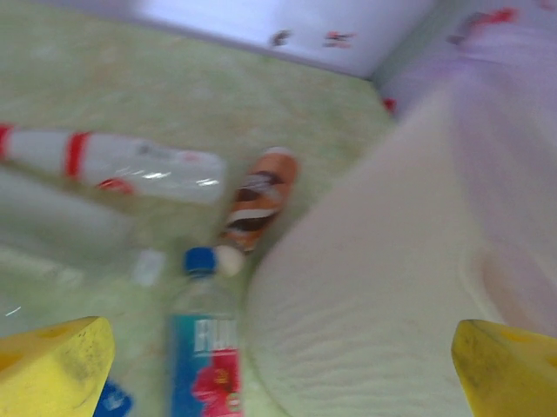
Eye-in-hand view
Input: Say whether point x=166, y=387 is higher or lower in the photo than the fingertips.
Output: lower
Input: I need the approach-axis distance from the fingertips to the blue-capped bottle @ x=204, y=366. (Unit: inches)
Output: 3.8 inches
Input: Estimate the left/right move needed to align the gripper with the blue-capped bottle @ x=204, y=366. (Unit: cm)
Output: left by 5.9 centimeters
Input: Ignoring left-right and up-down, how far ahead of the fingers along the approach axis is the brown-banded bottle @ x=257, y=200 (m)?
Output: 0.259 meters
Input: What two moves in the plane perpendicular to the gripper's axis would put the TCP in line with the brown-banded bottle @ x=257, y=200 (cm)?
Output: left by 2.9 centimeters, down by 10.1 centimeters
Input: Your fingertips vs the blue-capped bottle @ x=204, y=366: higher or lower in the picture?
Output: higher
